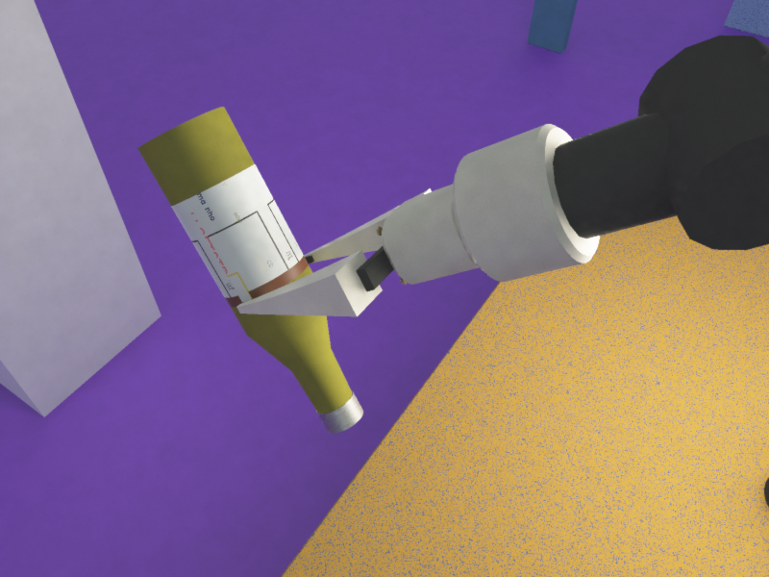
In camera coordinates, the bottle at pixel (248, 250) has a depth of 404 millimetres.
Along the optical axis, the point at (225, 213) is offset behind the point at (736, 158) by 160 millimetres.
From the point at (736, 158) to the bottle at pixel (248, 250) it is 273 millimetres.
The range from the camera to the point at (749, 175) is 243 millimetres.
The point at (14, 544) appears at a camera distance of 1286 millimetres.
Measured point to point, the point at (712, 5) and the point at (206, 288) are 2535 millimetres apart.
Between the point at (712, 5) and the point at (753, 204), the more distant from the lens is the point at (712, 5).
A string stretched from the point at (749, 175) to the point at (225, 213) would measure 281 millimetres.
